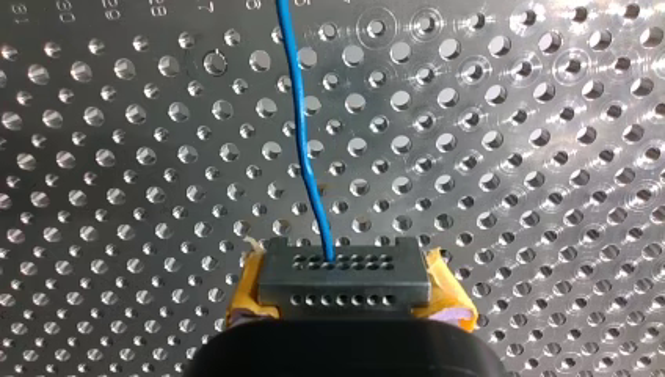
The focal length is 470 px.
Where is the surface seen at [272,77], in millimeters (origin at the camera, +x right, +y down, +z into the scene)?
(-27, -54, 206)

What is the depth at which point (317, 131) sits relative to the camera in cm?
21.5

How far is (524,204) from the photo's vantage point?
224 mm

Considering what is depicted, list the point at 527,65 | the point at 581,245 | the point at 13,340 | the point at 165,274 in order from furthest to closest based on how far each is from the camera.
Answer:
the point at 13,340 > the point at 165,274 > the point at 581,245 > the point at 527,65

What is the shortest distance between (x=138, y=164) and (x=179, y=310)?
0.281 feet

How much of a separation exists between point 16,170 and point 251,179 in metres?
0.116

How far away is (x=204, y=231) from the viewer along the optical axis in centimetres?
24.3

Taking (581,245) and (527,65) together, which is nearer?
(527,65)

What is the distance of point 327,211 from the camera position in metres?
0.232

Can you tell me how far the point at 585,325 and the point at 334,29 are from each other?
199 millimetres

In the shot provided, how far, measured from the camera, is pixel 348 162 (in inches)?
8.67

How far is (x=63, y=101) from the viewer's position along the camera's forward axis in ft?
0.707

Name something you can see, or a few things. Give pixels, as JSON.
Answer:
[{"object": "blue cable", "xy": [303, 142]}]

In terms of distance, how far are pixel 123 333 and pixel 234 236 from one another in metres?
0.096

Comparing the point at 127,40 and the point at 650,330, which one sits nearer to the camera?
the point at 127,40

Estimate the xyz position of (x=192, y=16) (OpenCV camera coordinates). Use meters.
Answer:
(-0.059, -0.077, 0.197)

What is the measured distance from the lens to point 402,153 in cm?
21.7

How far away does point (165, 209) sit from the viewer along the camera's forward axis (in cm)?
23.6
